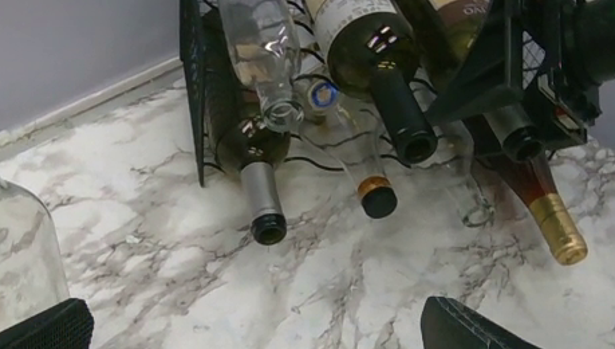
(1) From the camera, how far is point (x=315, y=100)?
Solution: It's roughly 0.537 metres from the lens.
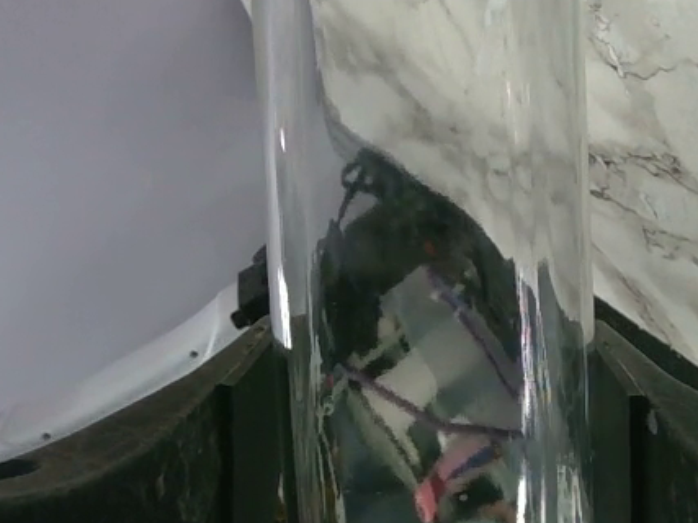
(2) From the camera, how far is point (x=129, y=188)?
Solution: It's roughly 0.753 metres from the lens.
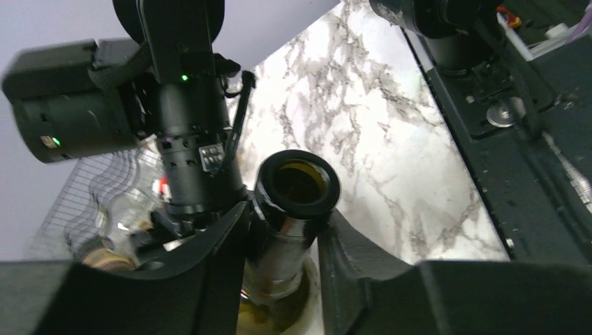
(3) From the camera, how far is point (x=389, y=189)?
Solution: It's roughly 0.321 metres from the lens.
